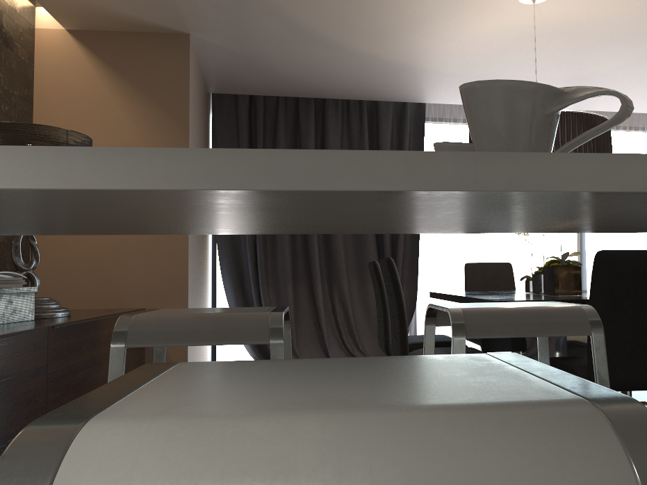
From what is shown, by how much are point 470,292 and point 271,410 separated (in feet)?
11.7

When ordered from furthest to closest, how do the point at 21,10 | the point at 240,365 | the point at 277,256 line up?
the point at 277,256
the point at 21,10
the point at 240,365

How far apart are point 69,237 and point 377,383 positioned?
403 centimetres

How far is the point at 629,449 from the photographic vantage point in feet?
1.00

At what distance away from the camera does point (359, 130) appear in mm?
5876

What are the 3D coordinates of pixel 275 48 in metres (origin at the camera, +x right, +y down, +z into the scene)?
(-0.34, -1.38, 4.42)

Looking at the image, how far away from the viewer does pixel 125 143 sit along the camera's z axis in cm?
414

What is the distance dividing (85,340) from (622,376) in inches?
95.0

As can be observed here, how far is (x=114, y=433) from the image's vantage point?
33 centimetres

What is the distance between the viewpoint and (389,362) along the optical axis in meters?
0.52

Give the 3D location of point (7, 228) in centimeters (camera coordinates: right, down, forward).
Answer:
(-51, -2, 106)

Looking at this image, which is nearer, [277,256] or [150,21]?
[150,21]

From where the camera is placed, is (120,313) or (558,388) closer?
(558,388)

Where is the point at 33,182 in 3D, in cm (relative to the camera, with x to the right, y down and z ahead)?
(-27, -6, 60)

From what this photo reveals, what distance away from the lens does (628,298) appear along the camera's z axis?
90.6 inches

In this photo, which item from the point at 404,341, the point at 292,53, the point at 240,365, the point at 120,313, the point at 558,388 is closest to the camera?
the point at 558,388

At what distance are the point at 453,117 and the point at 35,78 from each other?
376 centimetres

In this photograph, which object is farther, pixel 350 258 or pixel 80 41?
pixel 350 258

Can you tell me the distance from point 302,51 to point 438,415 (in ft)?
14.3

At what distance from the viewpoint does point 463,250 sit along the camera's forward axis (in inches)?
242

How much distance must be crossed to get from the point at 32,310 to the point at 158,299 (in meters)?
1.10

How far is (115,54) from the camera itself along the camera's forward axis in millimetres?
4172

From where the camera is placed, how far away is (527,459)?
0.99ft
